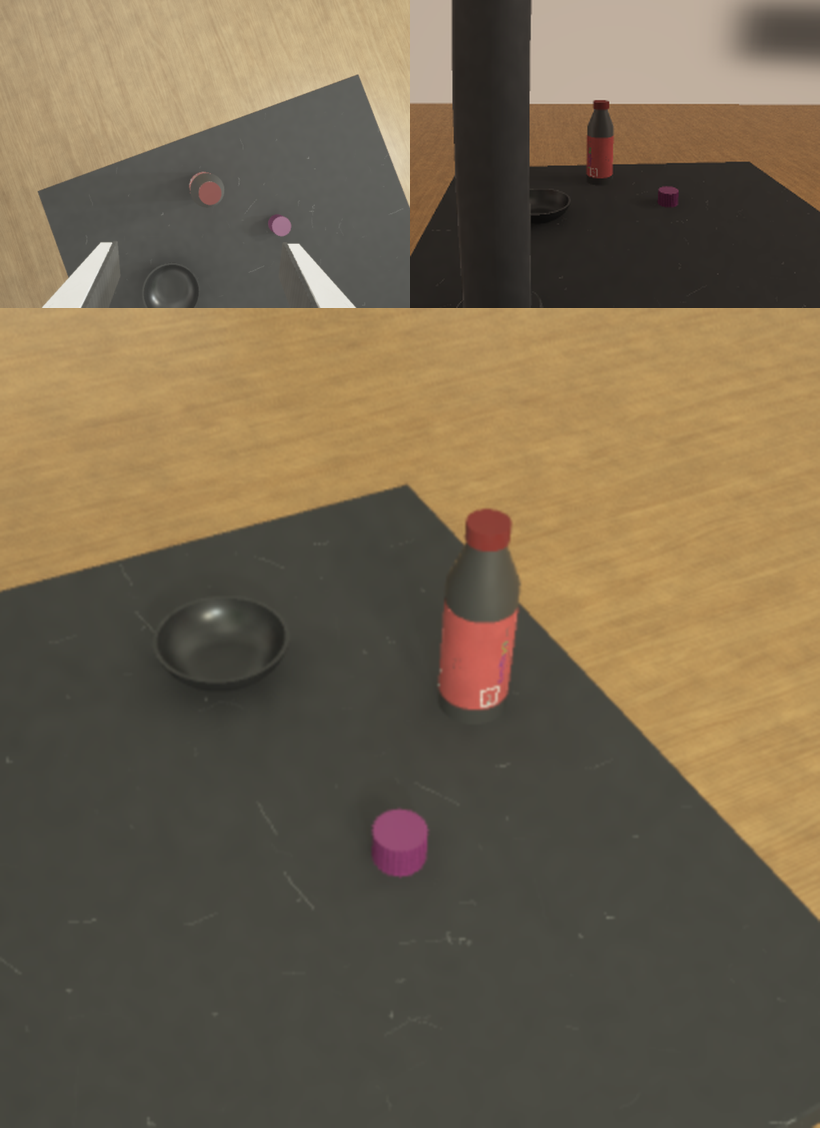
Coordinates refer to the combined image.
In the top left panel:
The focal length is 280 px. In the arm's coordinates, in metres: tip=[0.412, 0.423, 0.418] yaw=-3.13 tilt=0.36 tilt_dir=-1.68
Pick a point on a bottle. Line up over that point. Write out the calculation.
Bottle: at (206, 189)
Where the gripper would land: (188, 187)
Gap right in the image ~ 0.022 m
Gap up in the image ~ 0.009 m
Image right, in the arm's axes = (cos(yaw), sin(yaw)) = (cos(-3.13), sin(-3.13)) = (-1.000, -0.012)
Image up, in the arm's axes = (-sin(yaw), cos(yaw)) = (0.012, -1.000)
Move = gap right * image right + gap up * image up = 0.022 * (-1.000, -0.012) + 0.009 * (0.012, -1.000) = (-0.022, -0.009) m
New position = tip + move = (0.412, 0.423) + (-0.022, -0.009) = (0.390, 0.414) m
Length of the move = sqrt((-0.022)**2 + (-0.009)**2) = 0.024 m
Lined up already (within 0.02 m)? 0.024 >= 0.02, so no
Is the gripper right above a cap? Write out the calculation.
Cap: at (280, 225)
Where the gripper would land: (188, 187)
Gap right in the image ~ 0.164 m
Gap up in the image ~ -0.065 m
Image right, in the arm's axes = (cos(yaw), sin(yaw)) = (cos(-3.13), sin(-3.13)) = (-1.000, -0.012)
Image up, in the arm's axes = (-sin(yaw), cos(yaw)) = (0.012, -1.000)
Move = gap right * image right + gap up * image up = 0.164 * (-1.000, -0.012) + (-0.065) * (0.012, -1.000) = (-0.165, 0.063) m
New position = tip + move = (0.412, 0.423) + (-0.165, 0.063) = (0.247, 0.486) m
Length of the move = sqrt((-0.165)**2 + 0.063**2) = 0.177 m
Lined up (within 0.02 m)? 0.177 >= 0.02, so no
